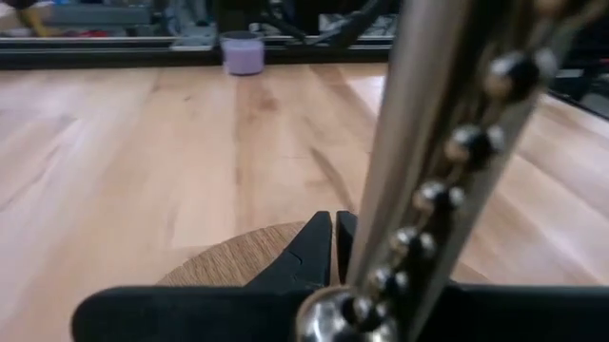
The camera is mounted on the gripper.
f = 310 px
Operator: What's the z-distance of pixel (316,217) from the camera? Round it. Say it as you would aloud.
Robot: ten centimetres
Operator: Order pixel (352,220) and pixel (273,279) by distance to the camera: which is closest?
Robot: pixel (273,279)
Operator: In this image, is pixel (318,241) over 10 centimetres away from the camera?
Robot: no
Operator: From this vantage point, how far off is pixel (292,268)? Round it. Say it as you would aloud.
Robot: seven centimetres
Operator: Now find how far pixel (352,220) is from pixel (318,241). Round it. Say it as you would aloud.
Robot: two centimetres
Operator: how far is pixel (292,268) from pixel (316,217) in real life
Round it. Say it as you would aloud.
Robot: three centimetres
